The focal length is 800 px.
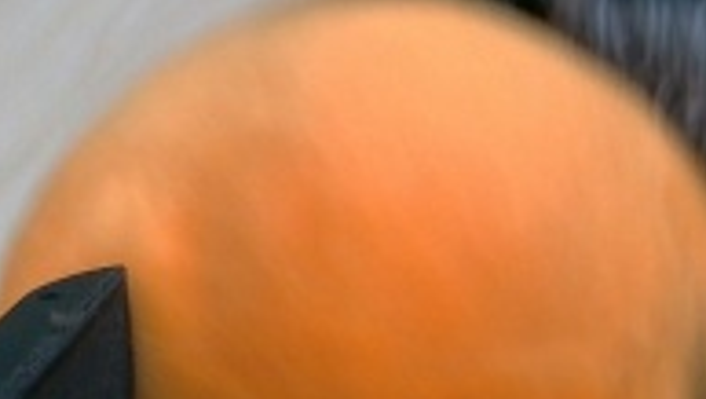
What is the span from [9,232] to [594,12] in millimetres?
173

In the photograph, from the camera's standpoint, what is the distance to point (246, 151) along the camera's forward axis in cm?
9.0

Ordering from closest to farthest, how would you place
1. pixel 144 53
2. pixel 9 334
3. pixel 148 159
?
pixel 9 334 < pixel 148 159 < pixel 144 53

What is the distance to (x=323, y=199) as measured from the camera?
86 mm

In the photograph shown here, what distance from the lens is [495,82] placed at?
0.089 metres

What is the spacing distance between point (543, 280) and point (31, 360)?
5.1 cm

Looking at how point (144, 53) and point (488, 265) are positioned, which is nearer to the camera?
point (488, 265)

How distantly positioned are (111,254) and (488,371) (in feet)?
0.150

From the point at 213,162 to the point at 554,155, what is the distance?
3.8 cm

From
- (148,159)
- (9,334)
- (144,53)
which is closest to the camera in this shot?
(9,334)

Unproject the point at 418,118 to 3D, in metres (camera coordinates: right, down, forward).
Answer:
(0.007, -0.009, 0.087)

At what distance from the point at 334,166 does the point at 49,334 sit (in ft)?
0.110

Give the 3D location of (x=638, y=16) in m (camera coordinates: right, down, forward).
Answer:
(0.043, -0.027, 0.121)

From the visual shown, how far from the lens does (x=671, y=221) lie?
9.2cm

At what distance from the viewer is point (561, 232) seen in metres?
0.085

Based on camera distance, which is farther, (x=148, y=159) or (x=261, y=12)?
(x=261, y=12)

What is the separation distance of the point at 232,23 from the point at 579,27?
188 millimetres

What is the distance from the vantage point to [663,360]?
8.6 cm

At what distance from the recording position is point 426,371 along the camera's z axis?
80mm

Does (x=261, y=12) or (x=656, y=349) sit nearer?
(x=656, y=349)

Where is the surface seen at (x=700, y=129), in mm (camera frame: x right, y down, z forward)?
(52, -10, 120)

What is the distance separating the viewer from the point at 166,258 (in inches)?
3.56

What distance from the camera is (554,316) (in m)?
0.083
